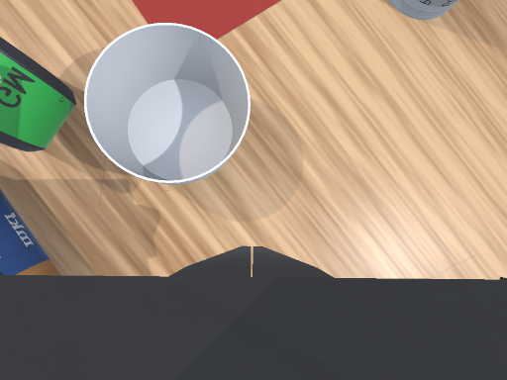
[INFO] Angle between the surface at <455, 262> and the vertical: 90 deg
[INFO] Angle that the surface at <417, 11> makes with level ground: 90 deg
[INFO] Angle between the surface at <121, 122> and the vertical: 6 deg
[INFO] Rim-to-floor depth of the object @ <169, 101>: 5 cm
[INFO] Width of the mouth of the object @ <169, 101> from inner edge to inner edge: 7 cm
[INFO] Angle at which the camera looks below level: 83 deg
